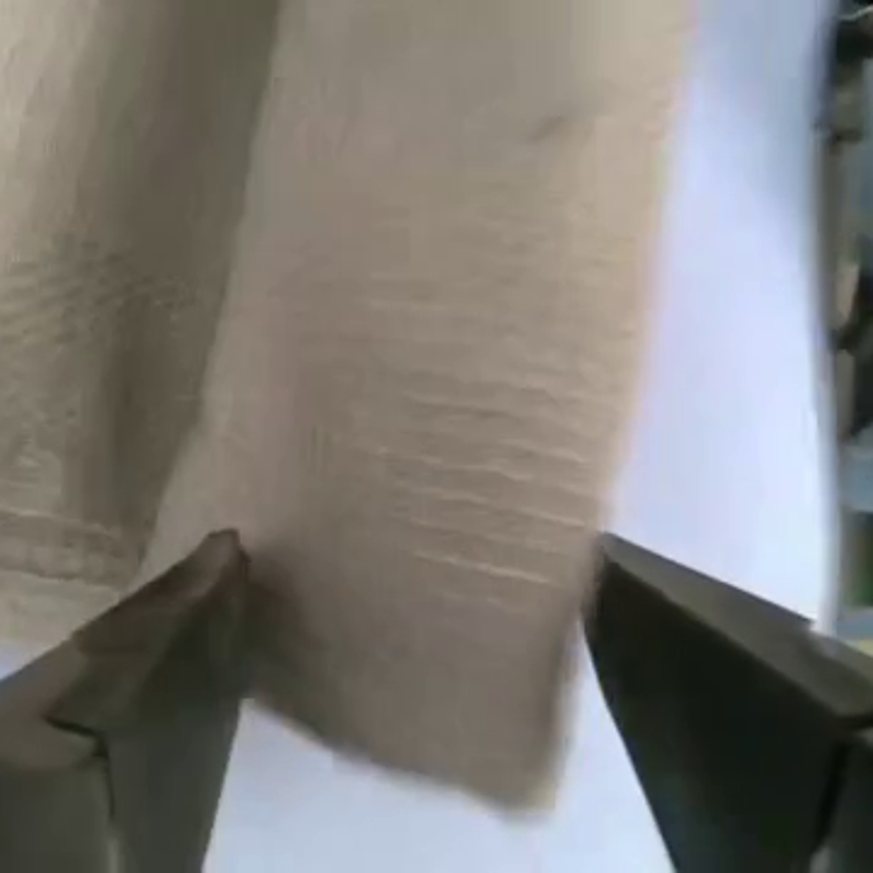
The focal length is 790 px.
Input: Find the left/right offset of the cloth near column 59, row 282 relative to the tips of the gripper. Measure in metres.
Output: left: 0.054 metres
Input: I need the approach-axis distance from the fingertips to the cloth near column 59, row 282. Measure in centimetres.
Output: 2.6 centimetres
